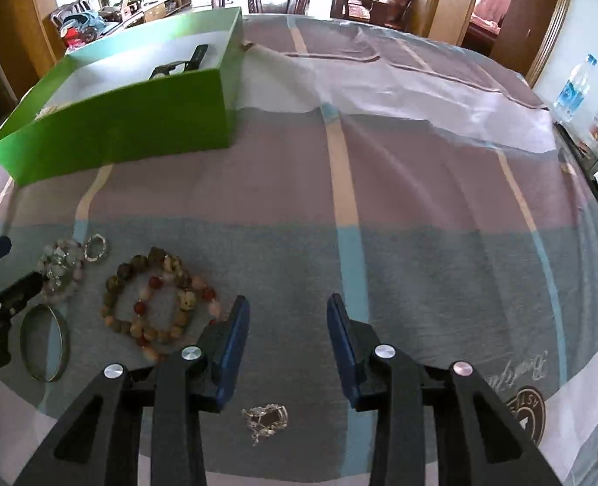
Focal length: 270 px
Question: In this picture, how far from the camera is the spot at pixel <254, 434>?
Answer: 11.3 cm.

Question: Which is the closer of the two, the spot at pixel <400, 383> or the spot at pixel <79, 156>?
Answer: The spot at pixel <400, 383>.

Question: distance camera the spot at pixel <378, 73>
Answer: 27.9 cm.

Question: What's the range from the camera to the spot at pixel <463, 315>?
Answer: 15.0 cm.

